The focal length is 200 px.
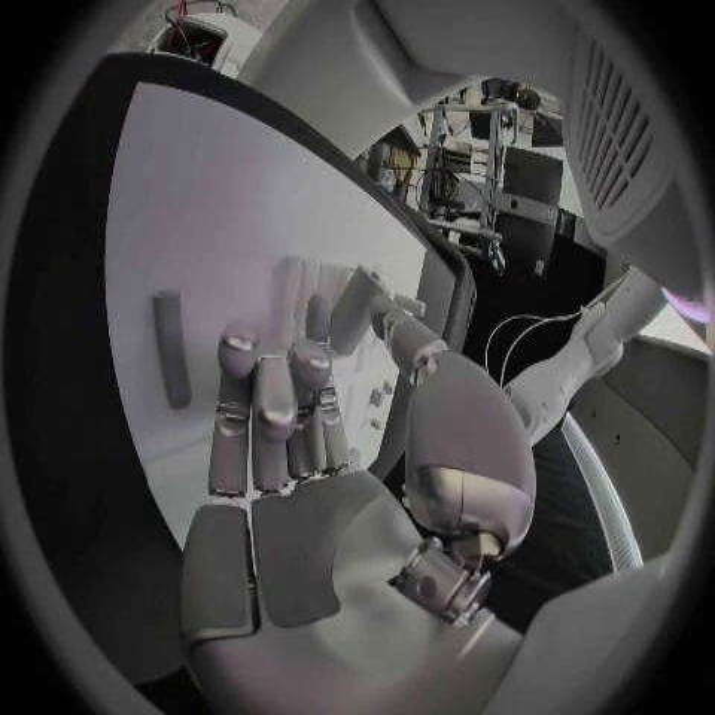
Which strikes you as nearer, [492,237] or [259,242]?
[259,242]

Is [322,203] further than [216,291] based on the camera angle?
Yes

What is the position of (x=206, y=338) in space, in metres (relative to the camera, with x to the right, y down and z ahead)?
(-0.088, -0.009, 0.101)

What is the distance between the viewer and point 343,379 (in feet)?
0.775

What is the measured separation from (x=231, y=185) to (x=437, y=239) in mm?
1005

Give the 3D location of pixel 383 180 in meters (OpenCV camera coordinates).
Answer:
(0.204, -0.923, 1.111)

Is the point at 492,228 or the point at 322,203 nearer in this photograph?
the point at 322,203

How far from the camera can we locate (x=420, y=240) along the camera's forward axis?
30.7 centimetres

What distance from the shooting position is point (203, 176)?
70 millimetres

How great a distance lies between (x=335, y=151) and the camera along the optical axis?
13.1 centimetres

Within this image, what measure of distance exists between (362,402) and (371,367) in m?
0.048

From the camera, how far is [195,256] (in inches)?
3.26

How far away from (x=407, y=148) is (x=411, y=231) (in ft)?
3.030

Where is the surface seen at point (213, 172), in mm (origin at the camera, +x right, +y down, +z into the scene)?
(-74, -79, 73)

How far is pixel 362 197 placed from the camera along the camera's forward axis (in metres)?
0.171

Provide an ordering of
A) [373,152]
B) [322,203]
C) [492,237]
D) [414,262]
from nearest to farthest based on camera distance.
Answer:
[322,203], [414,262], [492,237], [373,152]

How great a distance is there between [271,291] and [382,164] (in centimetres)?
132.1

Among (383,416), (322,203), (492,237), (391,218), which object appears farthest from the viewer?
(492,237)

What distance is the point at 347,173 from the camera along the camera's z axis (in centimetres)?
14.8

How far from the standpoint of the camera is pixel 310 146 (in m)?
0.113

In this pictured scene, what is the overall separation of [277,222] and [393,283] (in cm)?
18.4

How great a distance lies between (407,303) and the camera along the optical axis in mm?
259

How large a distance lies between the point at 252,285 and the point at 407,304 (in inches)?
7.80
